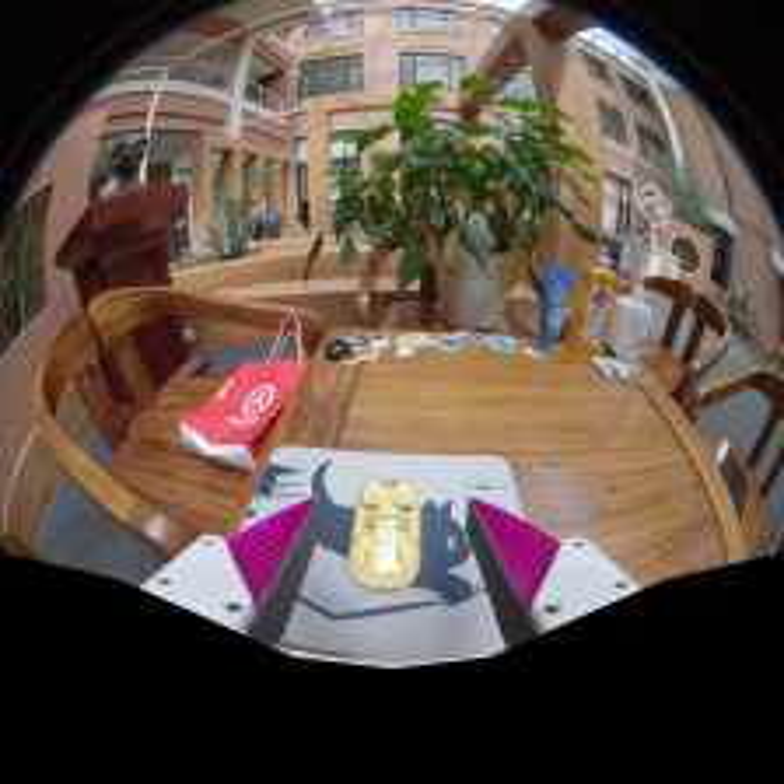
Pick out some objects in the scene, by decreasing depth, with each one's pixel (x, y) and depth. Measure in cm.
- green potted plant: [470, 204], 77.3 cm
- small sticker: [502, 344], 54.5 cm
- small sticker: [449, 344], 54.2 cm
- red tote bag: [232, 428], 53.2 cm
- small black object: [337, 348], 48.9 cm
- white pump bottle: [631, 320], 46.3 cm
- blue tube: [558, 281], 46.0 cm
- orange bottle: [596, 295], 44.9 cm
- gray cat mouse pad: [449, 610], 18.4 cm

